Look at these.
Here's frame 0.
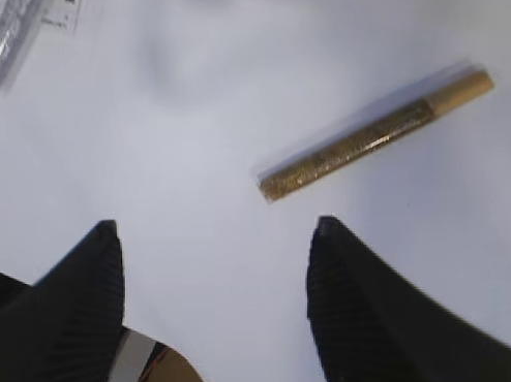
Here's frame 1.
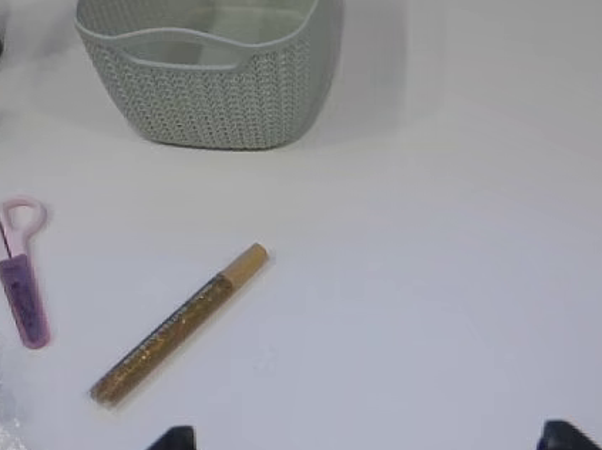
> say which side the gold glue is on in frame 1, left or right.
left
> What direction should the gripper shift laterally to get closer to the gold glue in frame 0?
right
